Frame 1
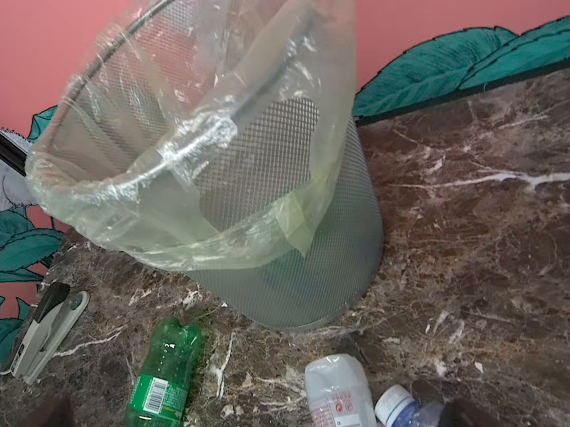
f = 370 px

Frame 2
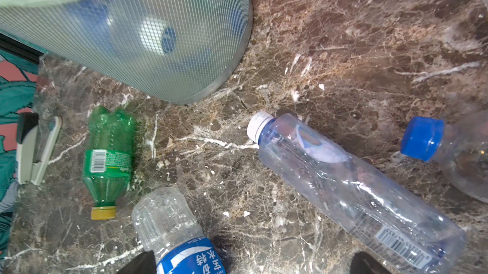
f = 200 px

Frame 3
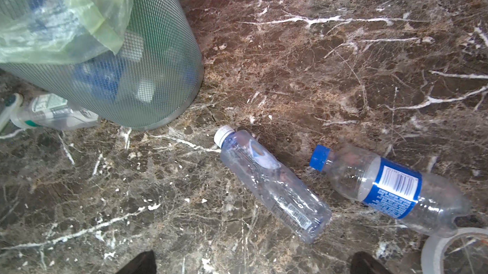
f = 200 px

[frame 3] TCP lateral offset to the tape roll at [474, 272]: right: 254 millimeters
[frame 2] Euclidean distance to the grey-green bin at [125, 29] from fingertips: 197 millimeters
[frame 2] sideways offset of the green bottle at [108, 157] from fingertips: left: 207 millimeters
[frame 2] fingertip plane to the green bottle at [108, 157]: 195 millimeters
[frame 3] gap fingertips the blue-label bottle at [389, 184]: 190 millimeters
